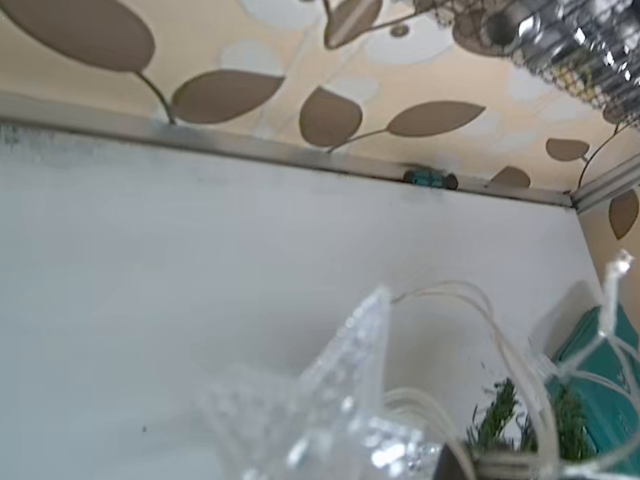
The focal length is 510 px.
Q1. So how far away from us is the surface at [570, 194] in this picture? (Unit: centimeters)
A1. The estimated depth of the surface at [570, 194] from the camera is 84.2 centimeters.

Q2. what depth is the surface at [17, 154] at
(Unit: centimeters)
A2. In this image, the depth of the surface at [17, 154] is roughly 44.5 centimeters.

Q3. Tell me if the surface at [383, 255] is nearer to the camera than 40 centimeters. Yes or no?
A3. no

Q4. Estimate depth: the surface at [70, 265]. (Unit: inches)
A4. From where the picture was taken, the surface at [70, 265] is about 17.0 inches away.

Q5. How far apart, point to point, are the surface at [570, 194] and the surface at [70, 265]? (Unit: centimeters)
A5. From the surface at [570, 194] to the surface at [70, 265] it is 74.7 centimeters.

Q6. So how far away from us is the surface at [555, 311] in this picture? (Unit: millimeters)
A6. The distance from the camera to the surface at [555, 311] is 680 millimeters.

